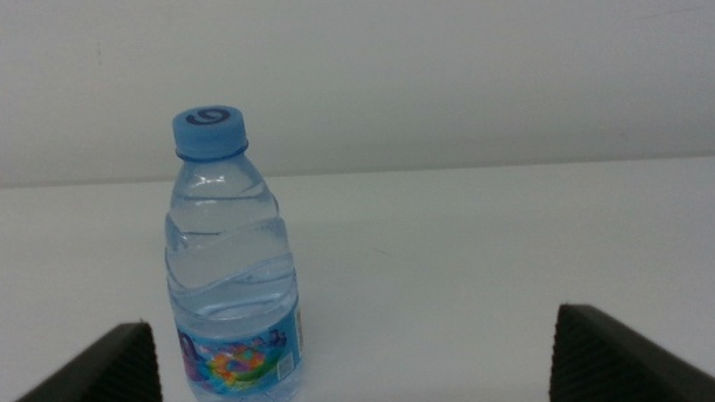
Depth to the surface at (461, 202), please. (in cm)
53.7 centimeters
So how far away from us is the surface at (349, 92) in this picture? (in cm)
61.4 centimeters
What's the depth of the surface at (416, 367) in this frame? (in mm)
360 millimeters
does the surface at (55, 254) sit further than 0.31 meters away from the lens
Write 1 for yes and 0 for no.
1
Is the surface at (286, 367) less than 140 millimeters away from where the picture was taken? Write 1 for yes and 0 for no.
0
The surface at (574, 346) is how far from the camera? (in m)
0.108 meters
